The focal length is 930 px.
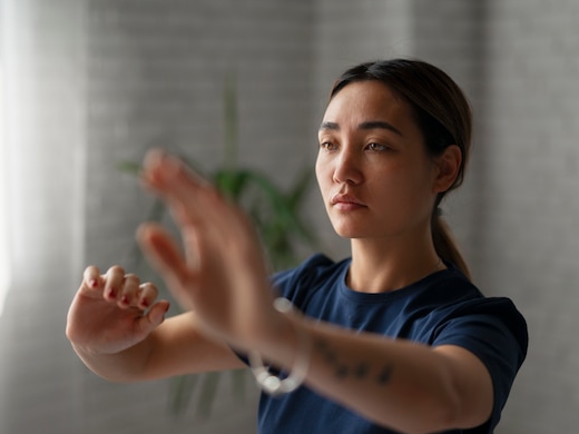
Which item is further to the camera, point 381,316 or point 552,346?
point 552,346

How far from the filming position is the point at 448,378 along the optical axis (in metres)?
1.25

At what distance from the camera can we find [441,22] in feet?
13.2

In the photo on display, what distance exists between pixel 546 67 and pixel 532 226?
682mm

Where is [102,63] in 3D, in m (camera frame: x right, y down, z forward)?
(-0.68, -0.56, 3.42)

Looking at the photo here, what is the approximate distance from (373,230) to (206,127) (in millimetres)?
2179

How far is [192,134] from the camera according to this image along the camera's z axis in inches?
148

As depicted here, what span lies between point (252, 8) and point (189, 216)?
301cm

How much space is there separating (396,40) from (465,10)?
0.36m

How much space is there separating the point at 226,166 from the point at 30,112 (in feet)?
2.81

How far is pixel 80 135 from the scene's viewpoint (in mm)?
3337

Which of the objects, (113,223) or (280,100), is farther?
(280,100)

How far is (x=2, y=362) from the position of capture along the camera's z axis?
314cm

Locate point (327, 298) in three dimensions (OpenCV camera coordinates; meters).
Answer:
(0.08, 0.17, 1.90)

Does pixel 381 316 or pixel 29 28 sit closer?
pixel 381 316

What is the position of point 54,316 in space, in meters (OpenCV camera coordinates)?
(-0.83, 0.35, 3.30)

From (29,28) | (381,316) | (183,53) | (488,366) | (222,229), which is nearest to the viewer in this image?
(222,229)

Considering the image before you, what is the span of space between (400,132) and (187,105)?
2.11 meters

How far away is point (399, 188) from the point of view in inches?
68.0

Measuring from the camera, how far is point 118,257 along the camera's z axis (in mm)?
3521

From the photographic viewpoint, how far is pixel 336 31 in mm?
4210

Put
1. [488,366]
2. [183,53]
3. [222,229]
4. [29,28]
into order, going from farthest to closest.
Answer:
[183,53] > [29,28] > [488,366] > [222,229]

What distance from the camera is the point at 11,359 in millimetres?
3179
